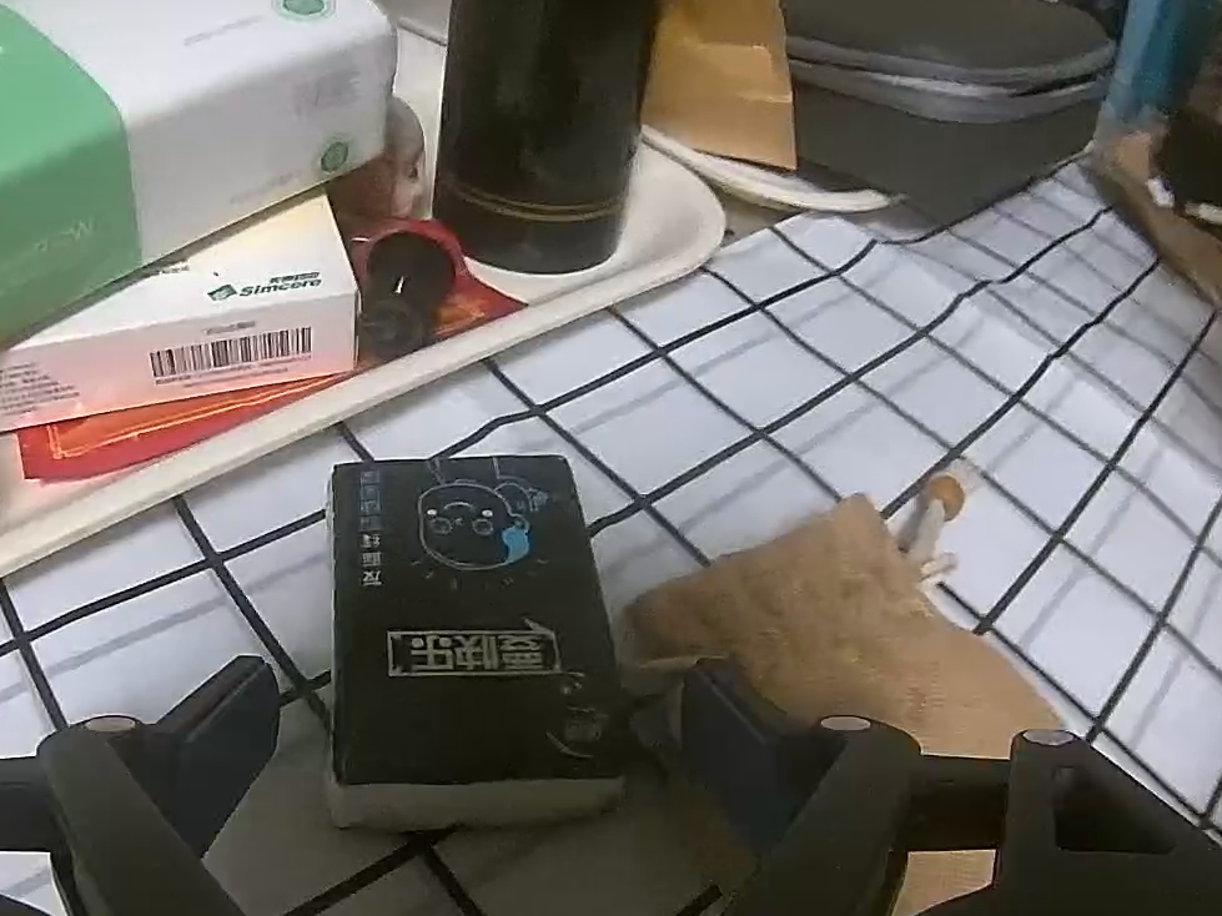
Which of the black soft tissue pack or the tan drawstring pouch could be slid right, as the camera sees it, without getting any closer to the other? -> The tan drawstring pouch.
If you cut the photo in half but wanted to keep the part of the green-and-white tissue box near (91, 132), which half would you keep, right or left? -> Left.
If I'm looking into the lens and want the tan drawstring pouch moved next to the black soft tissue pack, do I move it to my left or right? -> Right.
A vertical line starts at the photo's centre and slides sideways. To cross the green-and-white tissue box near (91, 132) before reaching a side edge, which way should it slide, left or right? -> Left.
